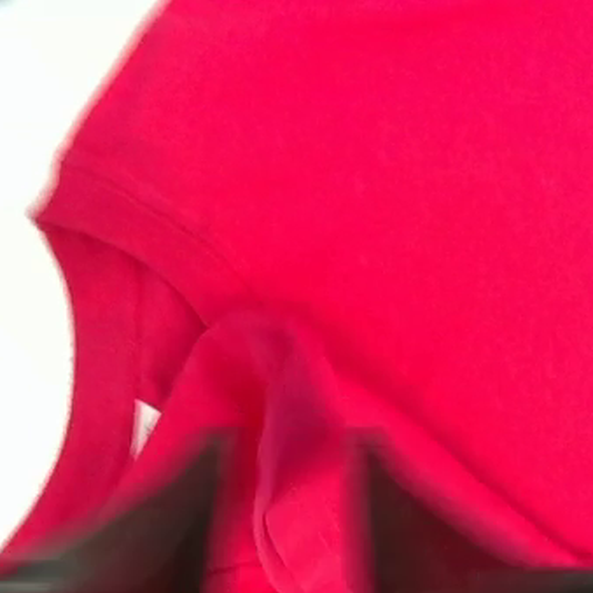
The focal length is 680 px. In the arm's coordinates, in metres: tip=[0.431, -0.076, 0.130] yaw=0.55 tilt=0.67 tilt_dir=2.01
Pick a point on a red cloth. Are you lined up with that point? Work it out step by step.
Red cloth: pixel (511, 207)
Spot straight below the gripper: (271, 386)
Error right in the picture ≈ 0.087 m
Error up in the picture ≈ 0.063 m
Picture right, in the arm's axes = (cos(yaw), sin(yaw)) = (cos(0.55), sin(0.55)) = (0.853, 0.523)
Picture up, in the arm's axes = (-sin(yaw), cos(yaw)) = (-0.523, 0.853)
Move = error right × picture right + error up × picture up = 0.087 × (0.853, 0.523) + 0.063 × (-0.523, 0.853) = (0.041, 0.099) m
Goal = tip + move = (0.431, -0.076) + (0.041, 0.099) = (0.472, 0.023) m
Distance to move = √(0.041² + 0.099²) = 0.107 m
Lined up (within 0.02 m)? 0.107 ≥ 0.02, so no
